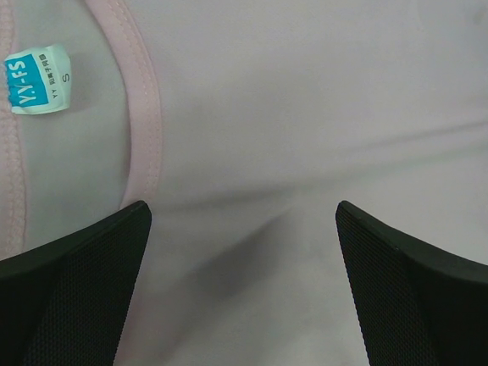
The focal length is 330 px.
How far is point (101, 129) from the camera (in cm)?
14.8
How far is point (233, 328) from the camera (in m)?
0.165
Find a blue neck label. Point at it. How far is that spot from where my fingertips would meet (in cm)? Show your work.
Where the fingertips would meet: pixel (240, 208), depth ≈ 14.9 cm
Blue neck label: pixel (36, 80), depth ≈ 13.2 cm
Ahead = object depth - fingertip depth = 13.2 - 14.9 = -1.7 cm
Right of the fingertips ≈ -8.1 cm
Down from the fingertips ≈ -5.4 cm
Total distance = √(ahead² + right² + down²) = √((-1.7)² + (-8.1)² + (-5.4)²) = 9.9 cm
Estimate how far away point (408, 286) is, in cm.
7.9
